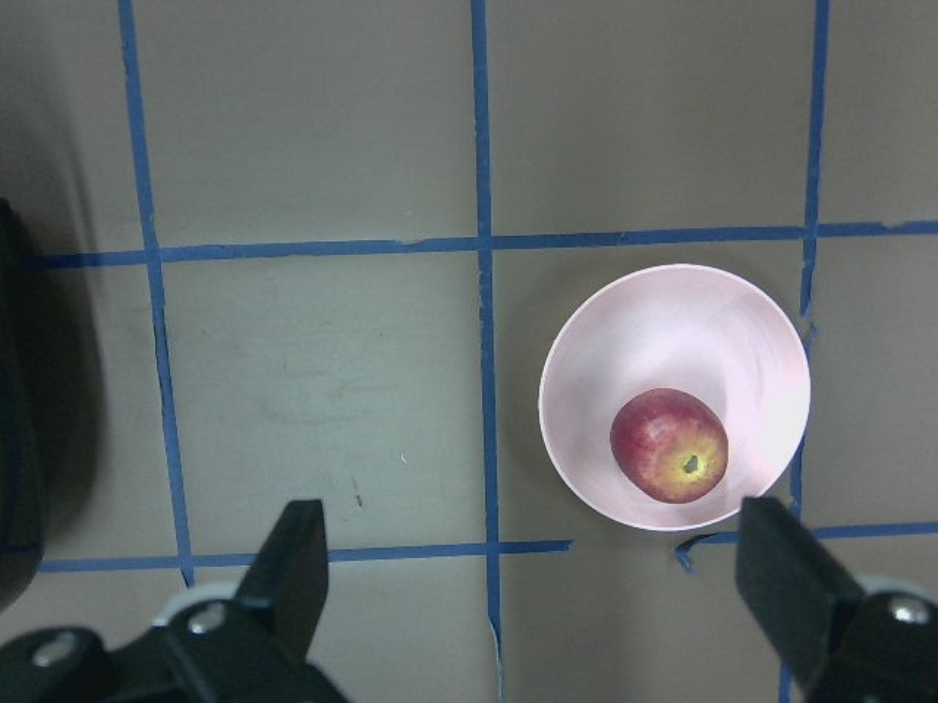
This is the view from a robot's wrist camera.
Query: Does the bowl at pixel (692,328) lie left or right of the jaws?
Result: Right.
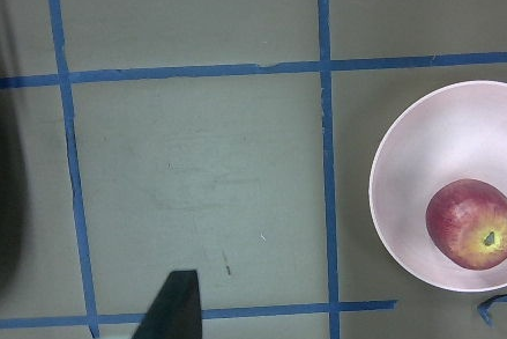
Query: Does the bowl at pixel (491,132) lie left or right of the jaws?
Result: Right.
